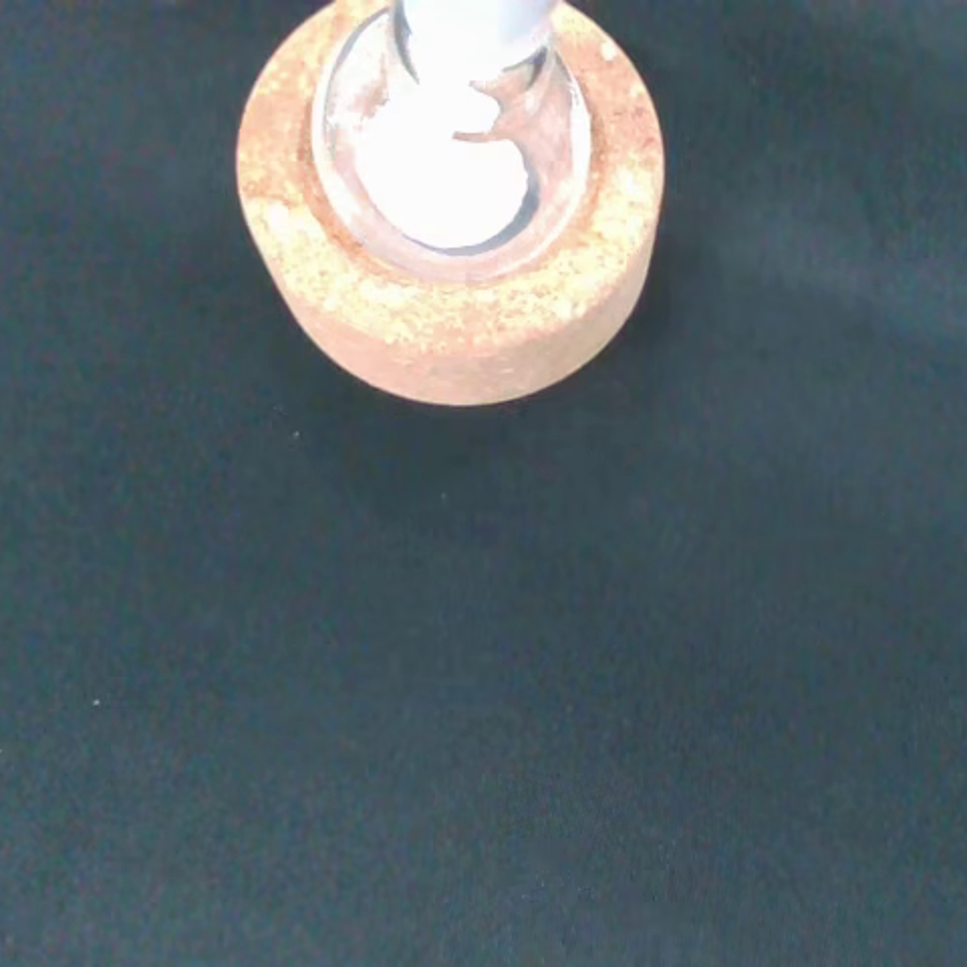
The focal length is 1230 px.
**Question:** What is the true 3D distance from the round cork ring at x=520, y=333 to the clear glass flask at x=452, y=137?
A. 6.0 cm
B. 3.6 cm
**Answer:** B

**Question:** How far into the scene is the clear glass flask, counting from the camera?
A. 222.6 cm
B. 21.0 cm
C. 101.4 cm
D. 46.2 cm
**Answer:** B

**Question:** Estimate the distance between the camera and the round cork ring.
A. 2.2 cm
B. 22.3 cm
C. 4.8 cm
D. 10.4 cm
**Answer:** B

